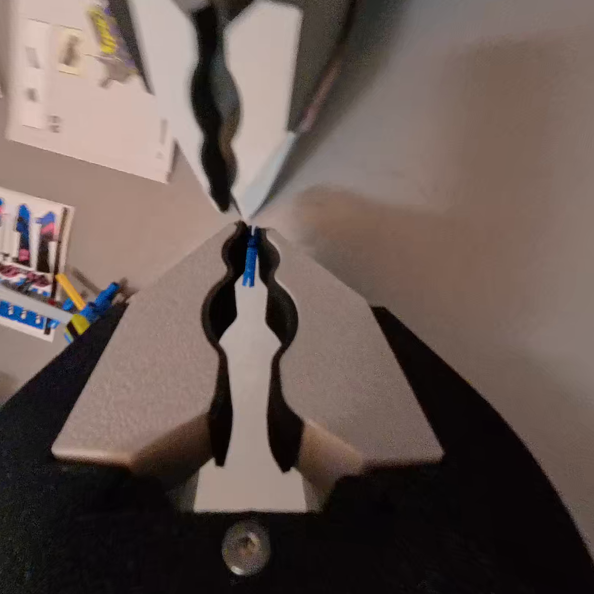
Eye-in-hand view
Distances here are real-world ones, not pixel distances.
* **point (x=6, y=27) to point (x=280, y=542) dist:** 11.8 inches
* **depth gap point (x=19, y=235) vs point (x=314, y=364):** 5.8 inches
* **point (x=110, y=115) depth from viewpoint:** 8.1 inches
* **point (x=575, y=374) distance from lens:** 8.3 inches
